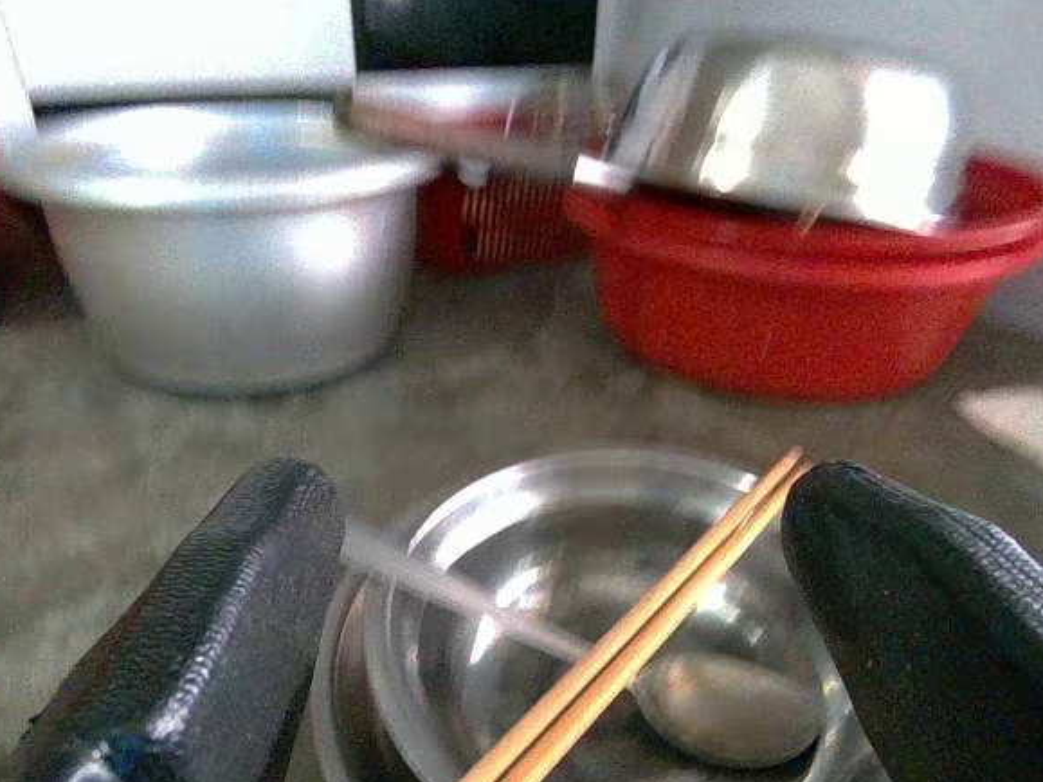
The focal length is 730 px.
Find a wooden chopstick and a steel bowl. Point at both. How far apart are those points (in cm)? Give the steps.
Wooden chopstick: pixel (757, 507), depth ≈ 23.9 cm
Steel bowl: pixel (233, 240), depth ≈ 34.4 cm
Difference across the image ≈ 24.0 cm
Depth difference = 34.4 - 23.9 = 10.5 cm
Straight-line distance = sqrt(difference across the image^2 + depth difference^2) = sqrt(24.0^2 + 10.5^2) = 26.2 cm
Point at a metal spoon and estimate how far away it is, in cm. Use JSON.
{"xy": [725, 710], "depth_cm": 21.5}
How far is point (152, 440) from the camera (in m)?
0.37
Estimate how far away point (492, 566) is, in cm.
24.5
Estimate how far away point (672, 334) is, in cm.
40.6
